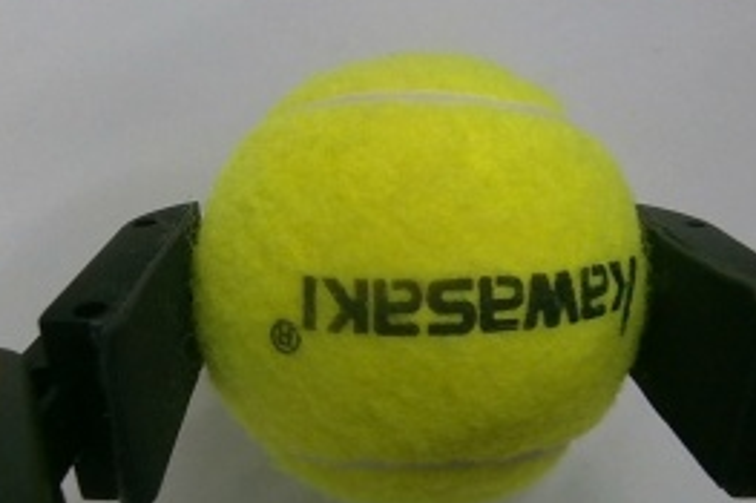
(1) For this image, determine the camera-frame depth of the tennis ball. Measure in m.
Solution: 0.061 m
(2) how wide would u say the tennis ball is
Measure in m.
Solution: 0.053 m
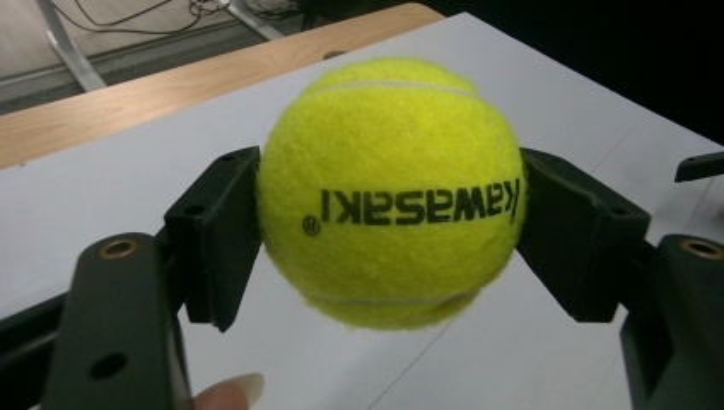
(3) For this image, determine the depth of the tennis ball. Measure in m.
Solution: 0.062 m
